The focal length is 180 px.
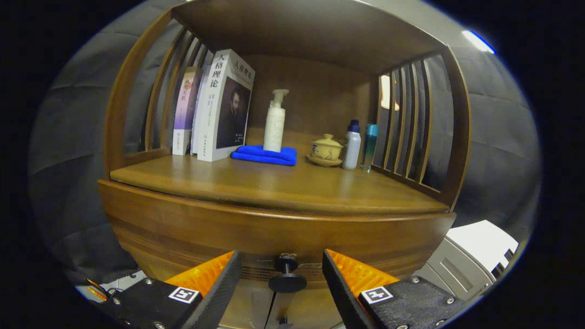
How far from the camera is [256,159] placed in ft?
1.18

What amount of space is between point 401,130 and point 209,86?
17.22 inches

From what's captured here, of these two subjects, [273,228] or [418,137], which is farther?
[418,137]

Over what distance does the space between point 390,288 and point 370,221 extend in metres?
0.11

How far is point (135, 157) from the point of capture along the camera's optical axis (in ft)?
0.70

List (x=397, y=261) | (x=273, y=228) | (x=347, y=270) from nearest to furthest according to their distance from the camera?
1. (x=347, y=270)
2. (x=273, y=228)
3. (x=397, y=261)

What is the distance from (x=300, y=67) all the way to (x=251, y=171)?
0.42m

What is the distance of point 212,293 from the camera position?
62 mm

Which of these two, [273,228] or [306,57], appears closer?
[273,228]

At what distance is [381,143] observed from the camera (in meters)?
0.48

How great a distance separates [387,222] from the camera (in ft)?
0.55

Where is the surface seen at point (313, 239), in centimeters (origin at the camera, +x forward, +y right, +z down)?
(15.7, 2.1, 8.3)

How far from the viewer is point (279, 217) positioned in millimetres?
152

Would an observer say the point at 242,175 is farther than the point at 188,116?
No

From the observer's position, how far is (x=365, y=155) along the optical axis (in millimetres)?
446

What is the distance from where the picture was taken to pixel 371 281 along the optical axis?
0.08 metres

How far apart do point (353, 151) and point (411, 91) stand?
0.24 m

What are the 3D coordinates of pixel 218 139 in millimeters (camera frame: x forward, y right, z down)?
(319, -142, -59)

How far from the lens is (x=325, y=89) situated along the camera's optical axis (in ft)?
1.62

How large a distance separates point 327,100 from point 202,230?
1.657 ft

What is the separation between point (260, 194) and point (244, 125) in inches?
12.25

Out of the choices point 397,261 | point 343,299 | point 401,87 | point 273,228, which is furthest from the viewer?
point 401,87

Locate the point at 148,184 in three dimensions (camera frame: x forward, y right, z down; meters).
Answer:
(0.149, -0.161, 0.022)
